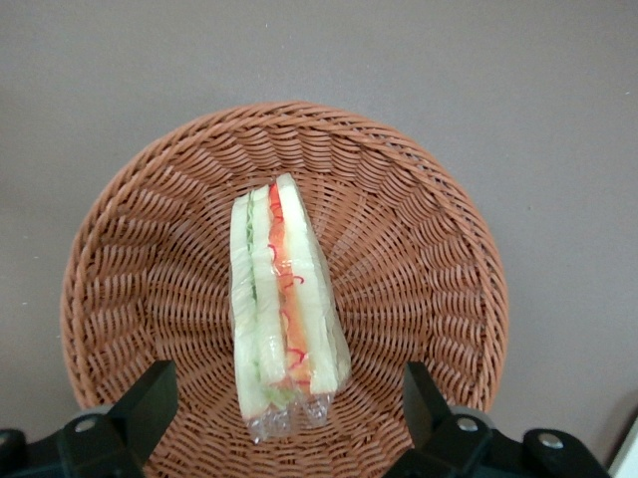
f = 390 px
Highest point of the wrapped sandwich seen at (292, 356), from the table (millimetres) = 123
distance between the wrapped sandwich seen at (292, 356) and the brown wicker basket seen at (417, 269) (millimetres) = 140
